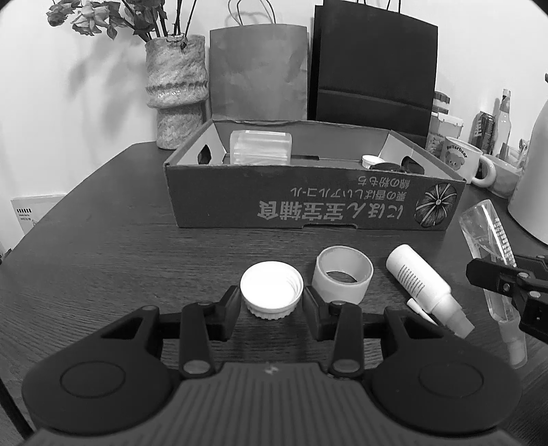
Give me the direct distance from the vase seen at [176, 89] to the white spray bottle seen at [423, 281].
49 cm
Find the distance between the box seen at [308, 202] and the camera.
24 cm
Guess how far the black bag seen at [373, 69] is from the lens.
40 cm
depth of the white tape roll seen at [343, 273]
21 cm
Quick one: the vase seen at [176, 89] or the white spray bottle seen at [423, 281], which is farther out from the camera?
the vase
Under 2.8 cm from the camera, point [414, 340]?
no
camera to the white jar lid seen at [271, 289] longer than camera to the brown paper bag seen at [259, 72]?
no
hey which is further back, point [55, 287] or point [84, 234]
point [84, 234]
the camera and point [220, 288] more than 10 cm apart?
yes
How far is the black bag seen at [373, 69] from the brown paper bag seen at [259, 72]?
23 cm
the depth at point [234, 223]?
26 cm
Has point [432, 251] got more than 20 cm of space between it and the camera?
yes
